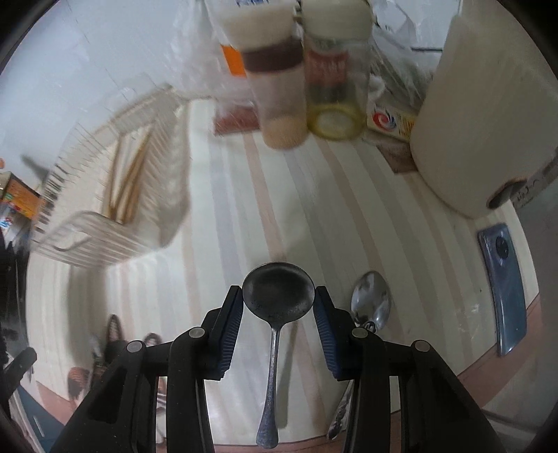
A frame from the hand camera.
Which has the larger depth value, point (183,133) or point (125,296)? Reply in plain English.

Point (183,133) is farther.

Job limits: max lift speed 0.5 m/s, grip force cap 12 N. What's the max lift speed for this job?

0.5 m/s

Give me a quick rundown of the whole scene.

A black gripper is reaching over a striped, light-coloured surface with metal utensils lying on it. A white slatted basket sits at the left, with jars and clear plastic along the back. A large pale cylindrical container stands at the right, next to a dark blue flat object.

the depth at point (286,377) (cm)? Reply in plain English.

Point (286,377) sits about 15.7 cm away.

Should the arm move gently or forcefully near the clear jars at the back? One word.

Gently

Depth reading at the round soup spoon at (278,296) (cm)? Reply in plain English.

10.5 cm or so.

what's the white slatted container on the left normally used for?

It's normally used for holding and organising small items.

